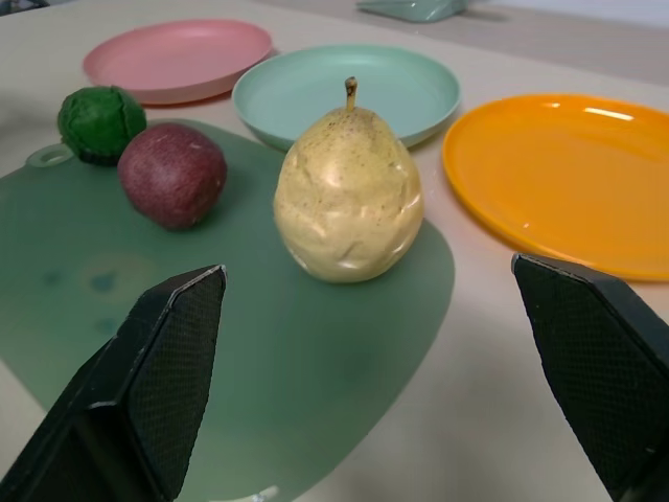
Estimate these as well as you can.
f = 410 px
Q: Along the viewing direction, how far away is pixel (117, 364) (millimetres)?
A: Pixel (117, 364) sits about 60 millimetres away.
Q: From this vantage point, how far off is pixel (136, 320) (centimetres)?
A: That's 6.9 centimetres.
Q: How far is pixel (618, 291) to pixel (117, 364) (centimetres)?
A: Looks like 8.2 centimetres.
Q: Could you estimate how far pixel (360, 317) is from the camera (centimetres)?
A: Maybe 20.7 centimetres.
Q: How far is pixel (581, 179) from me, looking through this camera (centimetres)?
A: I'd say 28.3 centimetres.
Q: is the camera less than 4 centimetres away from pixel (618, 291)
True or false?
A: false
